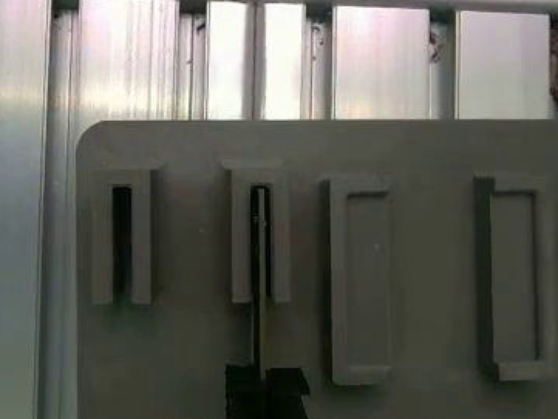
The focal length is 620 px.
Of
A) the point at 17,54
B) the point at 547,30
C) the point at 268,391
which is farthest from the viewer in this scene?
the point at 547,30

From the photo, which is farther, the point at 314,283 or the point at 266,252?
the point at 314,283

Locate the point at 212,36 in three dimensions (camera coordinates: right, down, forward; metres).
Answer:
(-0.021, -0.054, 0.188)

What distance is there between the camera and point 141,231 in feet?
0.518

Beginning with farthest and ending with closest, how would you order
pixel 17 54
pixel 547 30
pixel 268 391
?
pixel 547 30 > pixel 17 54 > pixel 268 391

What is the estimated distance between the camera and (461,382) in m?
0.193

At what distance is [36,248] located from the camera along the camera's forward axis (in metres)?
0.183

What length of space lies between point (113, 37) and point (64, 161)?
4.1 centimetres

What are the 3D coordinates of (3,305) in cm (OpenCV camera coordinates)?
(-8.4, 2.9, 18.2)

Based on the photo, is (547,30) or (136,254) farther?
(547,30)

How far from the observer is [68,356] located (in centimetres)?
18.6

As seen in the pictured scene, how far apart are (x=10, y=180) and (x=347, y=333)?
0.110m

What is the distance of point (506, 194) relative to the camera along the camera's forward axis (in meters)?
0.184

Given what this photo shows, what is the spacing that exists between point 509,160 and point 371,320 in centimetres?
6.5

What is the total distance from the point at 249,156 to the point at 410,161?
4.9 centimetres

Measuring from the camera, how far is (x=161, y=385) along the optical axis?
0.600ft

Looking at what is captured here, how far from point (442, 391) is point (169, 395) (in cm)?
8.1

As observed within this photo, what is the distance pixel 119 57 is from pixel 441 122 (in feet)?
0.330

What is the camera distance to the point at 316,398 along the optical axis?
0.188m

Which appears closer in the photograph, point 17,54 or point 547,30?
point 17,54

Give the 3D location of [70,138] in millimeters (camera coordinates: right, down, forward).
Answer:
(-65, -22, 184)

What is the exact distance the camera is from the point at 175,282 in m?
0.182

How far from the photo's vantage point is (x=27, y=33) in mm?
180
